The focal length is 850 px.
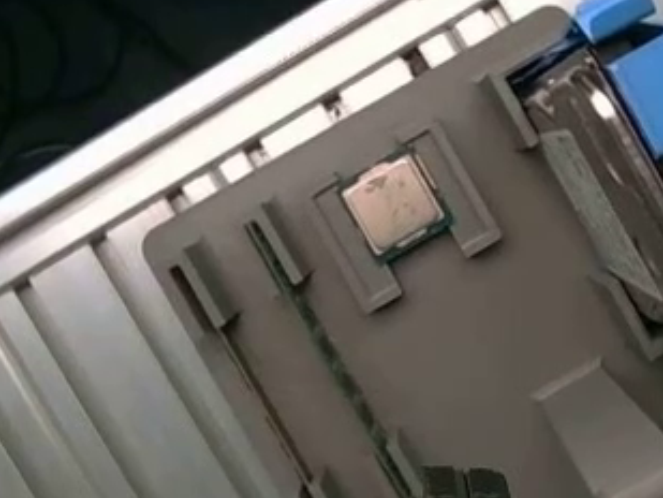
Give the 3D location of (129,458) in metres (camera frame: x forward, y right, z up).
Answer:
(0.387, -0.087, -0.091)

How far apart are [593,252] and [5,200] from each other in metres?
0.253

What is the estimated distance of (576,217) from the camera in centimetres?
34.9

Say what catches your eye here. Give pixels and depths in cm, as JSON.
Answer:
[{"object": "square chip", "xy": [395, 207], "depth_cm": 34.5}, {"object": "disk", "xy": [659, 220], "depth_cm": 21.2}, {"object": "flat grey holder", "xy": [498, 353], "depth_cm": 35.9}]

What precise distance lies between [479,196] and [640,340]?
3.32 inches

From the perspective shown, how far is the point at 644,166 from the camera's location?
207mm

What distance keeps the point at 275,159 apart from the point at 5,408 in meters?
0.163

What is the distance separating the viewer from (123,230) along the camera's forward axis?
37.9 centimetres

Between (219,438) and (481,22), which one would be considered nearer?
(481,22)

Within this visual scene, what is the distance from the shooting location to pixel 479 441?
364 millimetres

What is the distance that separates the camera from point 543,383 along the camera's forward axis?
35.8 cm

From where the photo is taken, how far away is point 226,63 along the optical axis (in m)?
0.366

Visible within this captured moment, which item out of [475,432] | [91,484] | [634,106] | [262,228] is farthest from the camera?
[91,484]

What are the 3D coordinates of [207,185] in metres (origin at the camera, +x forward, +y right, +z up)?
(0.373, -0.053, 0.028)

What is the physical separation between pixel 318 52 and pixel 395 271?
0.100 m

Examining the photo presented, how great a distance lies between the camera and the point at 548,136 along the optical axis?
297 mm

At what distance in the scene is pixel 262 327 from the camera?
0.367 metres
